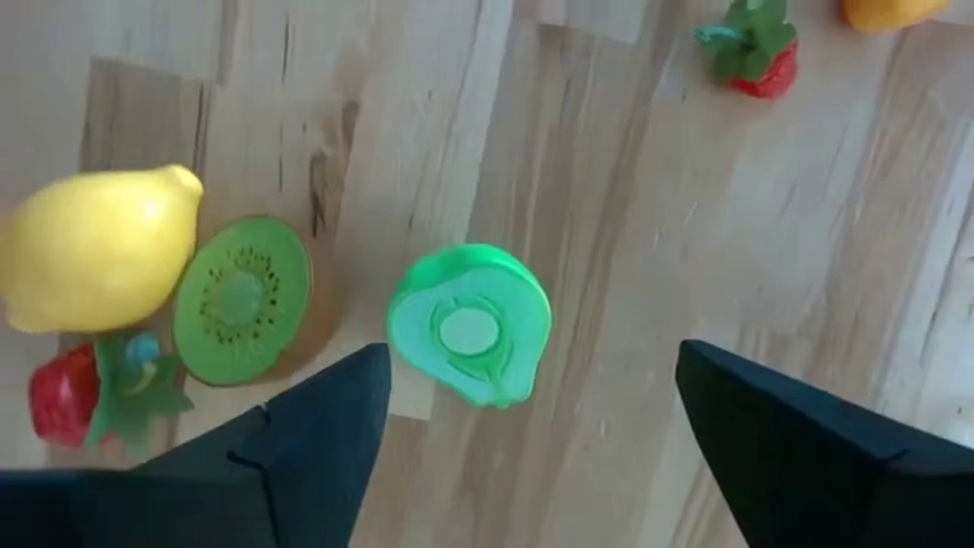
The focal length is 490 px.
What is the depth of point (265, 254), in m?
0.136
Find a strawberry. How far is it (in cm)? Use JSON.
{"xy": [69, 399], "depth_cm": 13.5}
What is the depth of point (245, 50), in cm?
15.7
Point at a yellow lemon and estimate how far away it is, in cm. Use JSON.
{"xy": [99, 248], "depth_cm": 12.6}
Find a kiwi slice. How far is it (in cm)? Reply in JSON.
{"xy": [241, 299], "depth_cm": 13.3}
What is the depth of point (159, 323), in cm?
14.9
